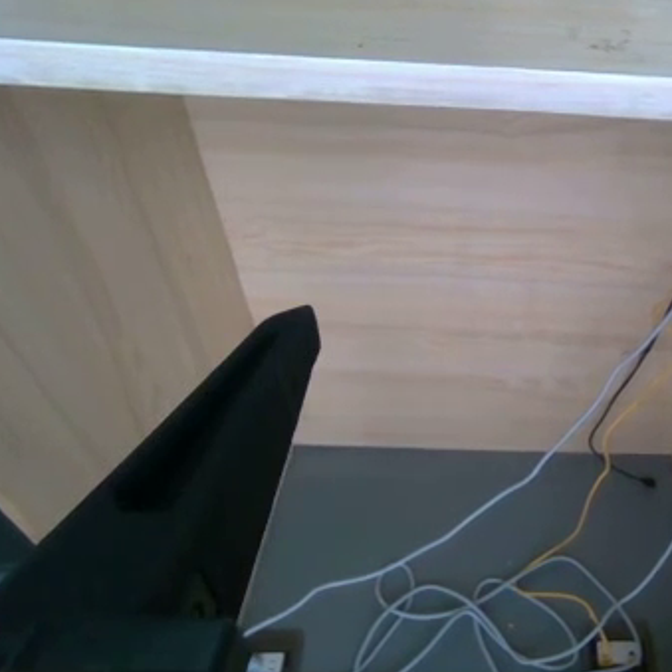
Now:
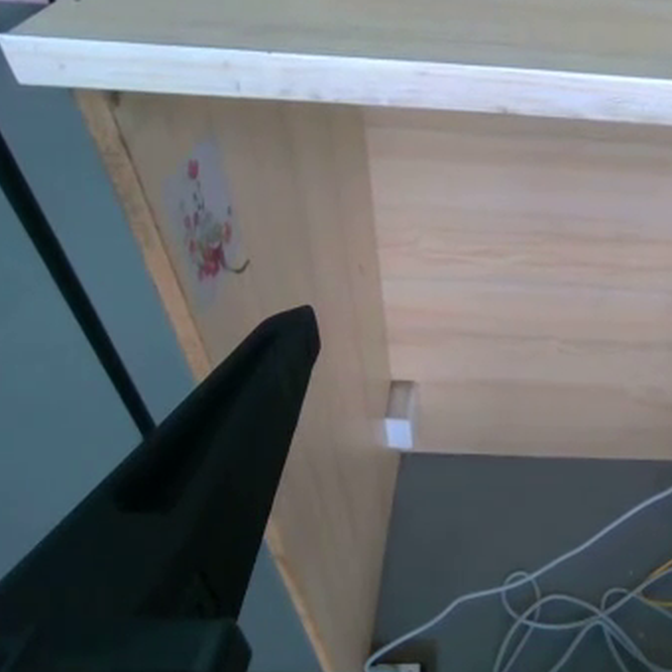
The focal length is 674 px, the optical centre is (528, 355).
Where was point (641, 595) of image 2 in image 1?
[515, 586]
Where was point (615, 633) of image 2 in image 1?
[483, 623]
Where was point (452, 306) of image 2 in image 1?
[312, 296]
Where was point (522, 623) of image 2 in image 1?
[391, 613]
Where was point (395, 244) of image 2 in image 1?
[242, 234]
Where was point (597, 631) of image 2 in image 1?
[465, 621]
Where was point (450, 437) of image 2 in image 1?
[340, 428]
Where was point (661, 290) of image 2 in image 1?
[515, 279]
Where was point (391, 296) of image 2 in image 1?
[250, 286]
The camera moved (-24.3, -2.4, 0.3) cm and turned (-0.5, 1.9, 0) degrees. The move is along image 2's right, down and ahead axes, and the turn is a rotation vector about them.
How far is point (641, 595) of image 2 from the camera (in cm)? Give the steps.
Match in image 1: (515, 586)
Lens distortion: small
With the camera's turn undone = (515, 586) rotated by (0.5, -1.9, 0) degrees = (493, 580)
Shift in x = 493 − 641 = -148 px
Pixels from centre = 493 − 528 = -35 px
Depth = (focal length × move right − pixels from centre × move ahead) / shift = (674 × (-24.3) − (-35) × 0.3) / (-148) = (-16378.2 − (-10.5)) / (-148) = -16367.7 / (-148) = 110.6 cm
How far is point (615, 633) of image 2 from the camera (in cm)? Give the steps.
Match in image 1: (483, 623)
Lens distortion: small
With the camera's turn undone = (483, 623) rotated by (0.5, -1.9, 0) degrees = (461, 617)
Shift in x = 461 − 615 = -154 px
Pixels from centre = 461 − 528 = -67 px
Depth = (focal length × move right − pixels from centre × move ahead) / shift = (674 × (-24.3) − (-67) × 0.3) / (-154) = (-16378.2 − (-20.1)) / (-154) = -16358.1 / (-154) = 106.2 cm
